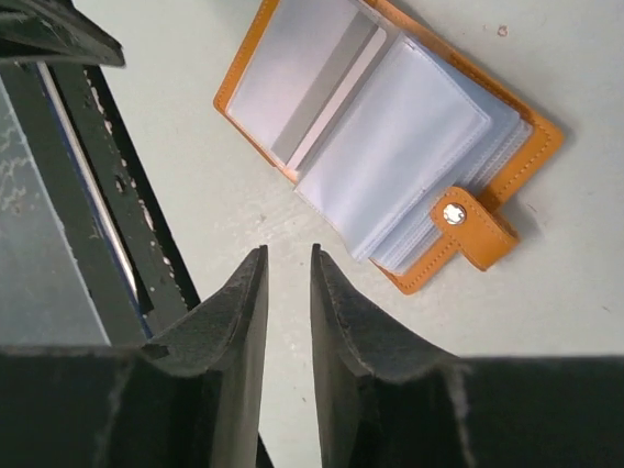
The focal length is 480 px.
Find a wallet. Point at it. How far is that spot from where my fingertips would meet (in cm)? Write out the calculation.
Where the fingertips would meet: at (287, 258), depth: about 14.9 cm
Wallet: at (407, 143), depth: about 21.3 cm
Ahead = object depth - fingertip depth = 21.3 - 14.9 = 6.4 cm
Right of the fingertips: about 5.3 cm
Down from the fingertips: about -4.4 cm
Straight-line distance = sqrt(ahead^2 + right^2 + down^2) = sqrt(6.4^2 + 5.3^2 + (-4.4)^2) = 9.4 cm
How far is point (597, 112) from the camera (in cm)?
17.8
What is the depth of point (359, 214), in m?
0.23
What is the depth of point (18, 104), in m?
0.42
